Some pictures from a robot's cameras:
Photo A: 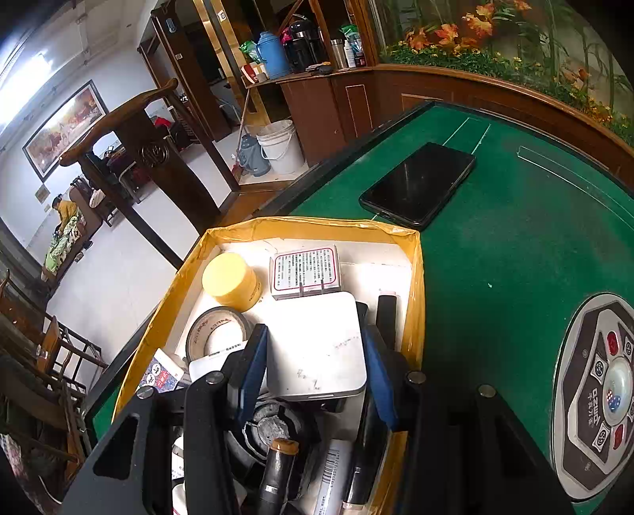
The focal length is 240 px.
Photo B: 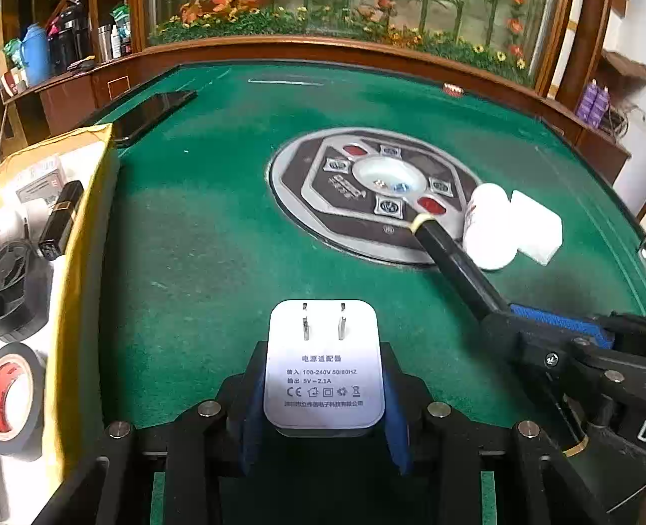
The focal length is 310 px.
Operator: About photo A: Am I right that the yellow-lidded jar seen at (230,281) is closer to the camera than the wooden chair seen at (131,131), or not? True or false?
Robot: True
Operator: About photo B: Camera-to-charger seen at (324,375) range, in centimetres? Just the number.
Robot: 10
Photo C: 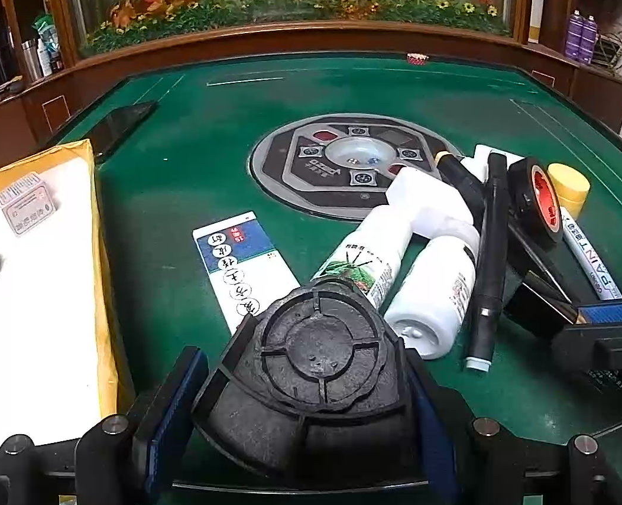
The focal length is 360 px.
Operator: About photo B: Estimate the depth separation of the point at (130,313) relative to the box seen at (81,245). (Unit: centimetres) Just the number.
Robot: 3
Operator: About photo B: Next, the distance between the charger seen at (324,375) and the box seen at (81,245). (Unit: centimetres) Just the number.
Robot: 12
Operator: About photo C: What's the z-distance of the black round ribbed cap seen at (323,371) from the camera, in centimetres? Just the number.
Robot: 10
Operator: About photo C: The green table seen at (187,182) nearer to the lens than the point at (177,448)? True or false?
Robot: False
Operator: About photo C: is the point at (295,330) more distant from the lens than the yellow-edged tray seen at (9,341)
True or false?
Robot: False
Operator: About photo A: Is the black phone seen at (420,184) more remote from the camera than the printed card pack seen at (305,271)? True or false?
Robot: True
